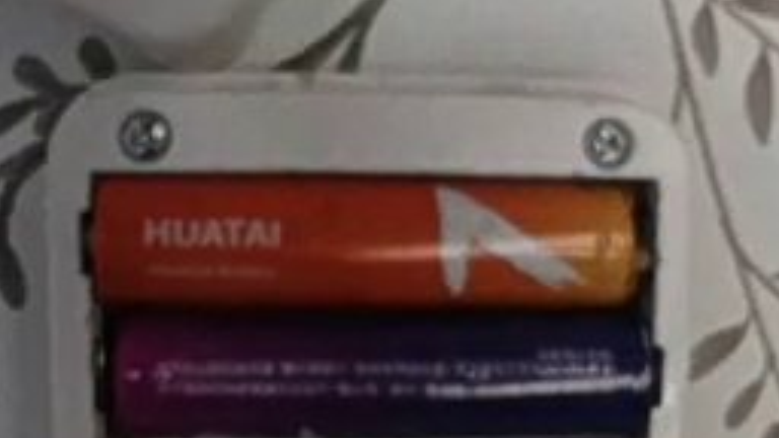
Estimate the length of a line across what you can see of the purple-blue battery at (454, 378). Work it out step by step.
True span ≈ 4.5 cm
Edges: (108, 378), (655, 378)
Apparent span = 655 − 108 = 547 px
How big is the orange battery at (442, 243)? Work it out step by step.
True span ≈ 4.5 cm
Edges: (92, 239), (640, 246)
Apparent span = √((640 − 92)² + (246 − 239)²) = 548 px
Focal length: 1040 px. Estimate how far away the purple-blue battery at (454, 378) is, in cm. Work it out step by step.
Distance from the camera = focal length × true span ÷ apparent span = 1040 × 4.5 ÷ 547 = 8.6 cm
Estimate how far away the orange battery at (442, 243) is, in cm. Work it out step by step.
Distance from the camera = focal length × true span ÷ apparent span = 1040 × 4.5 ÷ 548 = 8.5 cm
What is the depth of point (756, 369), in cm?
9.7
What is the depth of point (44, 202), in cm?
9.1
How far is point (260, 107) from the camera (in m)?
0.083
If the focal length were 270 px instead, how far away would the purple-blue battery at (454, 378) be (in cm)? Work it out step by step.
Distance from the camera = focal length × true span ÷ apparent span = 270 × 4.5 ÷ 547 = 2.2 cm
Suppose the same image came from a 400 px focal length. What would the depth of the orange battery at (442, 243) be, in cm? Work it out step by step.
Distance from the camera = focal length × true span ÷ apparent span = 400 × 4.5 ÷ 548 = 3.3 cm
